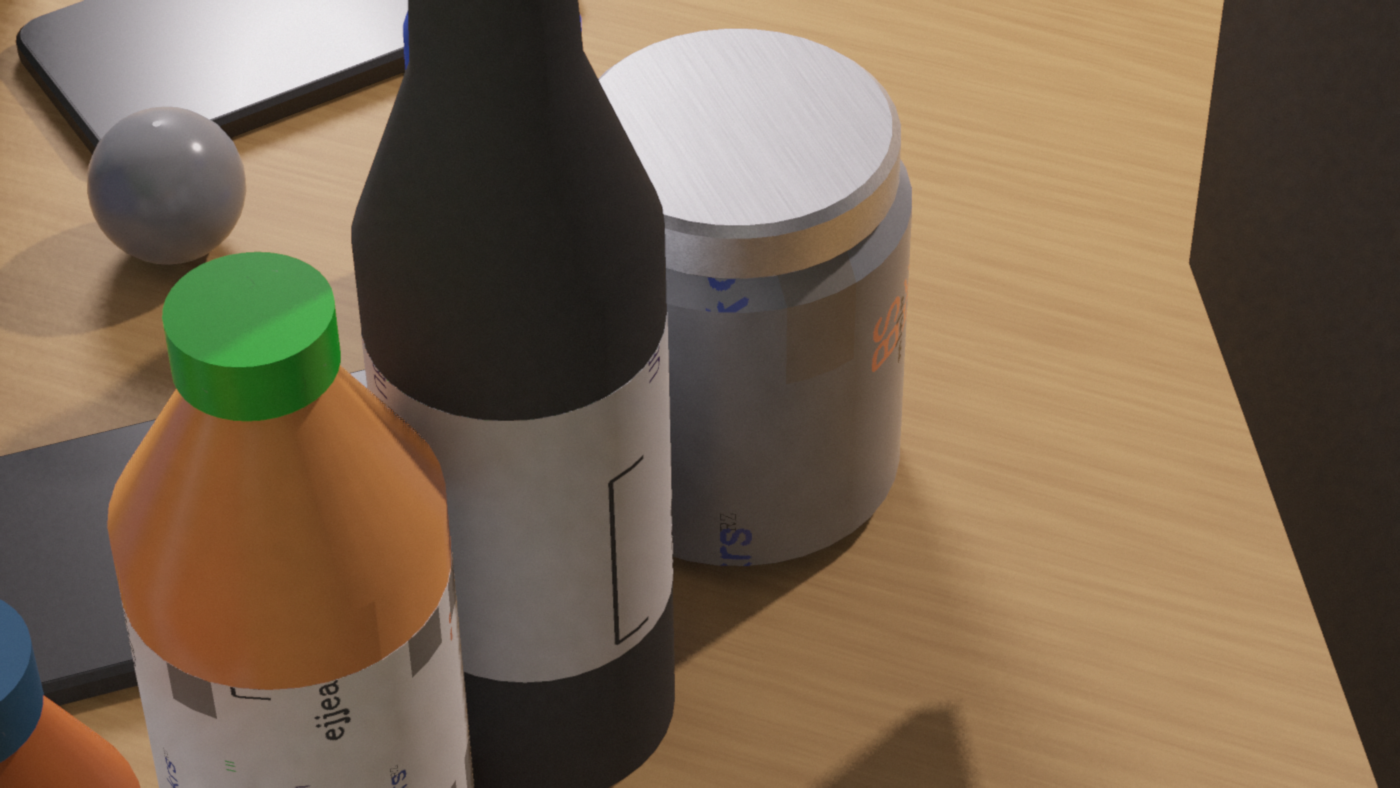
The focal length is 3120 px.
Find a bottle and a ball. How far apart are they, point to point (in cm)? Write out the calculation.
Bottle: pixel (286, 555), depth ≈ 55.3 cm
Ball: pixel (166, 185), depth ≈ 76.9 cm
Gap across the image ≈ 9.9 cm
Depth gap = 76.9 − 55.3 = 21.6 cm
Total distance = √(gap across the image² + depth gap²) = √(9.9² + 21.6²) = 23.8 cm
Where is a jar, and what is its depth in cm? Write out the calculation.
Pixel: (774, 285)
Edge pixels: (739, 29), (820, 548)
Size in the image = √((820 − 739)² + (548 − 29)²) = 525 px
Physical size ≈ 11.9 cm
Depth = focal length × physical size / size in the image = 3120 × 11.9 / 525 = 70.7 cm
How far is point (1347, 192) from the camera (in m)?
0.554
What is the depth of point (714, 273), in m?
0.654
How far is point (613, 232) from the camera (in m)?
0.577
